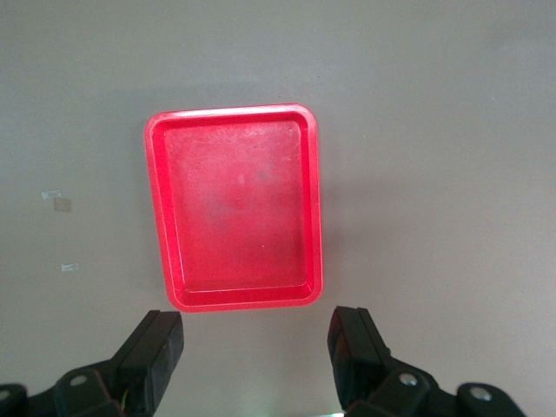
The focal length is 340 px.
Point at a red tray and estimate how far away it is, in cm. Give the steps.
Pixel: (239, 204)
Endpoints: (228, 108), (241, 310)
Apparent size = √((241 − 228)² + (310 − 108)²) = 202 px
True size ≈ 33.0 cm
Depth = focal length × true size / apparent size = 340 × 33.0 / 202 = 55.5 cm
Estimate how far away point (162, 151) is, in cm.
53.3
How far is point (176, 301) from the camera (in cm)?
57.0
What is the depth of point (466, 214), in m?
0.570
